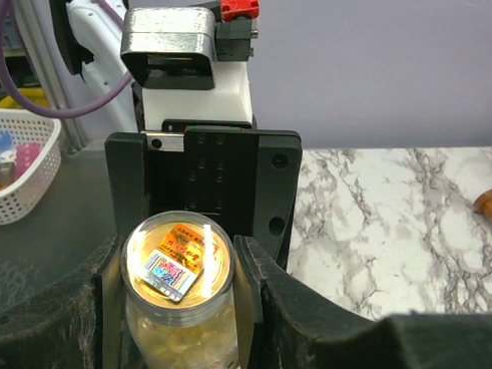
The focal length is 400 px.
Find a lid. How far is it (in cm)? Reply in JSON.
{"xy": [184, 295], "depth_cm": 12.9}
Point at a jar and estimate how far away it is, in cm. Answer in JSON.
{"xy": [178, 253], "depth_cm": 13.7}
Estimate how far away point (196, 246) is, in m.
0.139
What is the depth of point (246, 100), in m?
0.211
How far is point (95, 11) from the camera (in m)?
0.428
